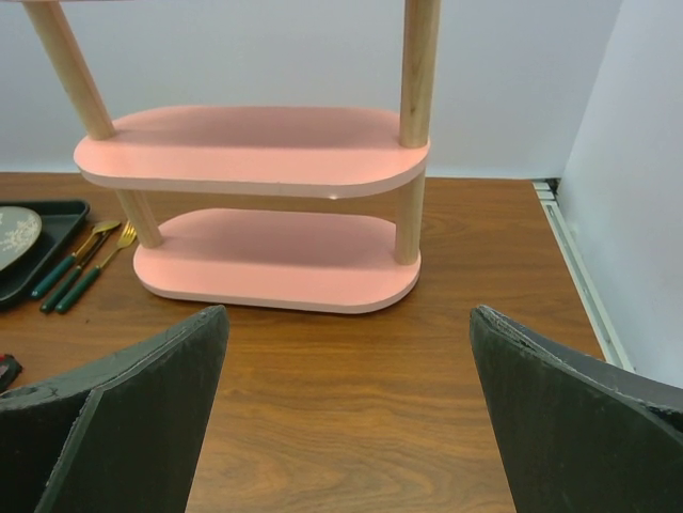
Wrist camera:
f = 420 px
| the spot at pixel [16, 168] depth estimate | 85.5 centimeters. |
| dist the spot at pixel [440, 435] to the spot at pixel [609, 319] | 29.2 centimeters. |
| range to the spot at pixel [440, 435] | 40.7 centimeters. |
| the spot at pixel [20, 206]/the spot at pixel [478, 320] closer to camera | The spot at pixel [478, 320]. |
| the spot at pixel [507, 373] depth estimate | 11.2 centimeters. |
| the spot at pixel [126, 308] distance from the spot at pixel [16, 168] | 56.2 centimeters. |
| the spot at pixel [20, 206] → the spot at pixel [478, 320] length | 83.8 centimeters. |
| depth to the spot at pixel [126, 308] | 54.6 centimeters. |
